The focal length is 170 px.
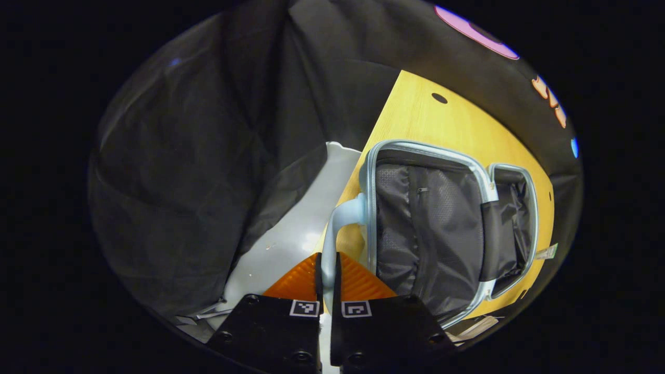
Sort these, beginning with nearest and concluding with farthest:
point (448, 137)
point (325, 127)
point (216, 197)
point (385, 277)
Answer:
point (385, 277) → point (448, 137) → point (216, 197) → point (325, 127)

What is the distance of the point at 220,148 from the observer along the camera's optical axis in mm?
380

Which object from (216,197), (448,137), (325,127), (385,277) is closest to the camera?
(385,277)

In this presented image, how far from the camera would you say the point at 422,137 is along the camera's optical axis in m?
0.293

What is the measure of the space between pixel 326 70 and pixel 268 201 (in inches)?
28.81

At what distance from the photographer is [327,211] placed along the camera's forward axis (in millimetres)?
901

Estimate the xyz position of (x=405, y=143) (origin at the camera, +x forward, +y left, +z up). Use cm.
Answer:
(17.9, -8.7, 5.9)

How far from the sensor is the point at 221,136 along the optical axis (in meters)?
0.363

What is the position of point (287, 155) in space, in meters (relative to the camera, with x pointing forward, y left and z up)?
(0.753, 0.210, 0.169)

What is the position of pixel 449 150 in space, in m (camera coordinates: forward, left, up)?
(0.188, -0.165, 0.058)

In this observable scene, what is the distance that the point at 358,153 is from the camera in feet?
3.477

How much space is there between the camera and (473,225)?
173 mm

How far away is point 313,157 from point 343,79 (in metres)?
0.490

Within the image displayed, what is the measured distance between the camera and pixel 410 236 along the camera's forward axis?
0.177m

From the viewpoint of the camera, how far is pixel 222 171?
1.394ft

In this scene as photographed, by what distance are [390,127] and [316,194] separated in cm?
69.2

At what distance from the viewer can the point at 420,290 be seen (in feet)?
0.488

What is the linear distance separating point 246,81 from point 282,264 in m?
0.927

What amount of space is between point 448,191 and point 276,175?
28.10 inches

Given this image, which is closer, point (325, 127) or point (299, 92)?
point (299, 92)

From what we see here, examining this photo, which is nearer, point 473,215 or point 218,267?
point 473,215

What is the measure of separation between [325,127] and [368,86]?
15.83 inches

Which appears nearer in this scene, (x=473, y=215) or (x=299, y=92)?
(x=473, y=215)
